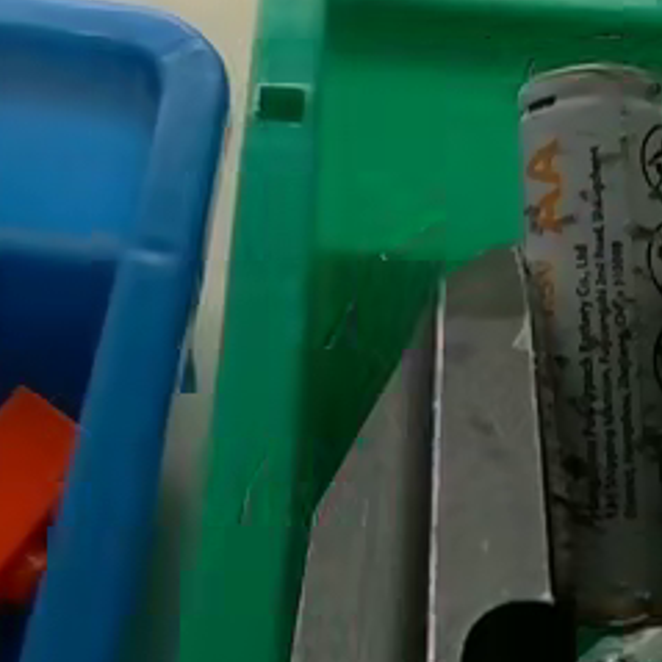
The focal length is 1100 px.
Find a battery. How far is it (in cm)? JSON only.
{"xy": [596, 181], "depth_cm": 9.1}
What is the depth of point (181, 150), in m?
0.171
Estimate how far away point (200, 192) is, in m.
0.169
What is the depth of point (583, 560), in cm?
8.0
